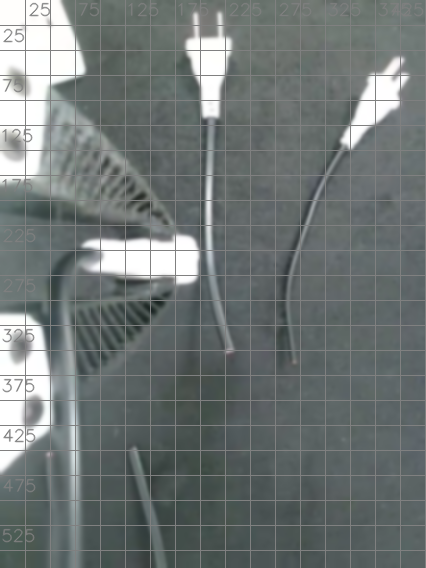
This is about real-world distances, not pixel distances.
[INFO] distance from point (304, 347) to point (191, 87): 15 cm
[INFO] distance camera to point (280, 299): 22 cm
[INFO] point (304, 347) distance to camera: 22 cm
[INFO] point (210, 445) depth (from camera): 21 cm
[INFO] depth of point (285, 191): 22 cm
